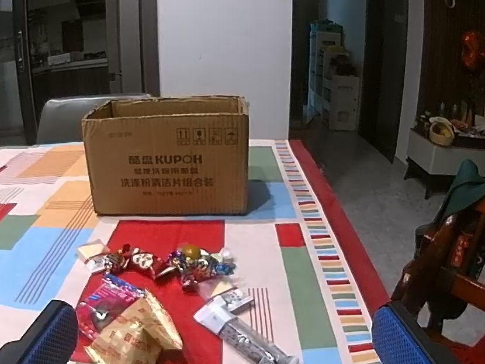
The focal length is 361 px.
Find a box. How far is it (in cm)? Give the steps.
Location: (166, 160)
Edge pixels: (85, 157), (248, 155)
Size in pixels = sqrt((248 - 85)**2 + (157 - 155)**2) = 163 px
True size ~ 22.9 cm
Depth = focal length * true size / size in pixels = 361 * 22.9 / 163 = 50.7 cm
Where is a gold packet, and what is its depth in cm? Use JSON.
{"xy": [131, 343], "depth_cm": 26.6}
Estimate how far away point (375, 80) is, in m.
3.154
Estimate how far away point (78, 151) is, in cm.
81.9
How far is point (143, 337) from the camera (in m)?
0.270
